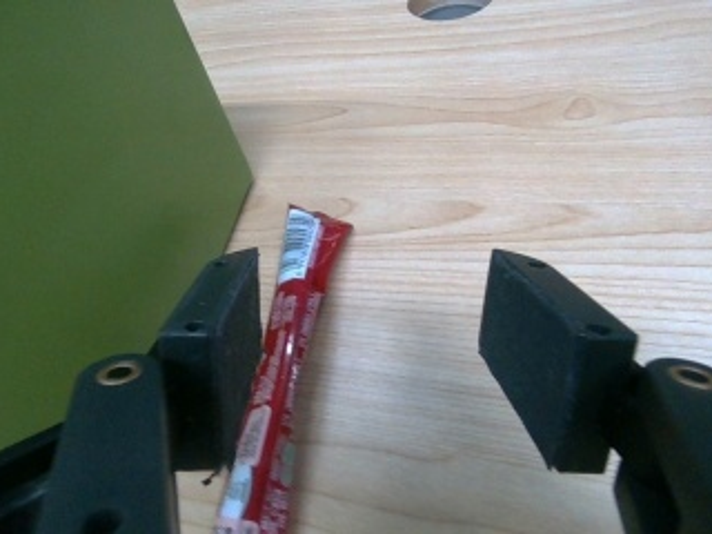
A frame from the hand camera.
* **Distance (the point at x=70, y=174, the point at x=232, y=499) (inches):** 3.7
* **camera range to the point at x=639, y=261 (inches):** 6.5
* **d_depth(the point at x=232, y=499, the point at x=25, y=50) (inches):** 0.9
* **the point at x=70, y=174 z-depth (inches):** 4.6
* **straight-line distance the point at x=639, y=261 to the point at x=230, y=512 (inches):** 5.9
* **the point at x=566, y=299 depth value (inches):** 3.2
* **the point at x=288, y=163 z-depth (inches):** 8.9
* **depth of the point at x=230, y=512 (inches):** 4.9
